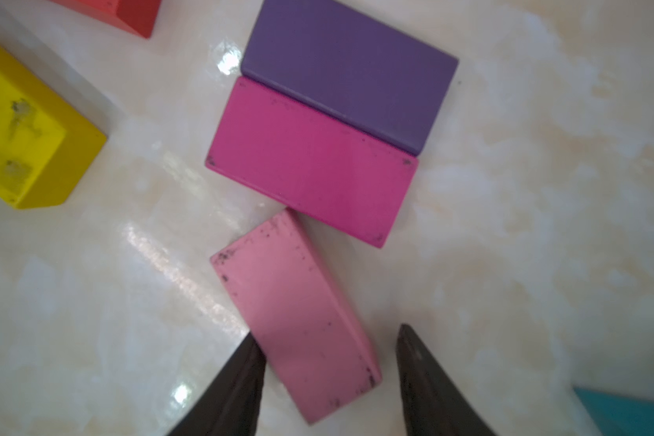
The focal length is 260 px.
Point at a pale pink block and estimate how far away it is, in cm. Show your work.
Pixel: (293, 306)
Edge pixels: (247, 233), (351, 401)
Size in the image = √((351 - 247)² + (401 - 233)²) = 198 px
True size ≈ 6.0 cm
Distance from the camera = focal length × true size / size in the image = 260 × 6.0 / 198 = 7.9 cm
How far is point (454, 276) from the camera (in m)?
0.097
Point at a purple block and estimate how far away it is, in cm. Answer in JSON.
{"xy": [350, 61], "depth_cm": 7.9}
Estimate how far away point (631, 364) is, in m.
0.098
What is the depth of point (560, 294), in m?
0.097
